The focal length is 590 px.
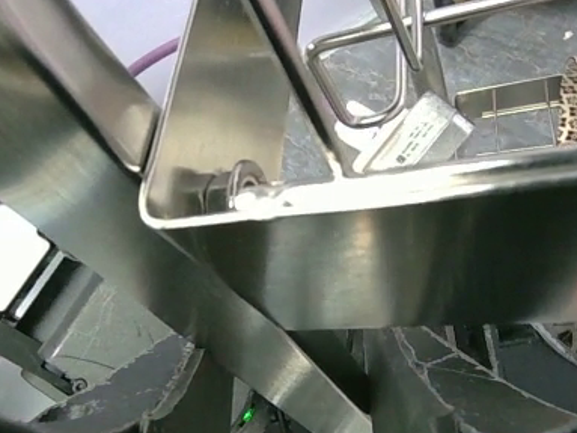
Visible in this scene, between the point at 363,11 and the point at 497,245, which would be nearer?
the point at 497,245

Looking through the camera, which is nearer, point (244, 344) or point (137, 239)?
point (137, 239)

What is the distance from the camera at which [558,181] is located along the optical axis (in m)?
0.064

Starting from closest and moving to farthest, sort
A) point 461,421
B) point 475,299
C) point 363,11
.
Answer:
point 461,421
point 475,299
point 363,11

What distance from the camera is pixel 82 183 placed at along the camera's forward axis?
7.7 cm

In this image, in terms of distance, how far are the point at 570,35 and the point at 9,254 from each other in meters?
0.465

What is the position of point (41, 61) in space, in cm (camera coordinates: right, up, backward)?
(-2.6, 1.7, -6.4)

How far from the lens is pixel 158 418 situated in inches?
2.73

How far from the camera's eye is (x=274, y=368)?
0.376 feet

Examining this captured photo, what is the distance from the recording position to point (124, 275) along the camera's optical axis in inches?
3.66

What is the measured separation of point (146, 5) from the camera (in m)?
0.599

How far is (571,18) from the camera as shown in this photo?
499mm

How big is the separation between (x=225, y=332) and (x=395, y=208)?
0.046 m

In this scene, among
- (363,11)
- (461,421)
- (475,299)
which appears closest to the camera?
(461,421)

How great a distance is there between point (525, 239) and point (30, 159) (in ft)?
0.206

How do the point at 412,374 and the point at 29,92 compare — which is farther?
the point at 412,374

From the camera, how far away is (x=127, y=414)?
72 millimetres

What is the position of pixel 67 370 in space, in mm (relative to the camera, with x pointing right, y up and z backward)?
(-86, -60, -229)

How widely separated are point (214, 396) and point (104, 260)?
0.104 feet

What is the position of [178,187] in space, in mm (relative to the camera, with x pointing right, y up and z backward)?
(-15, 4, -82)

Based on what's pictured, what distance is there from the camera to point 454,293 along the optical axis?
86 millimetres

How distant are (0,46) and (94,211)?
2.6 cm
